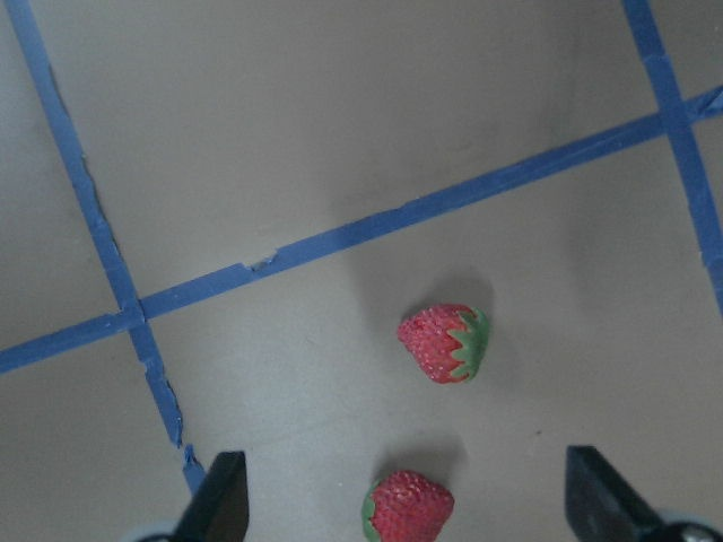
finger-to-strawberry at [408, 508] gap:
6 cm.
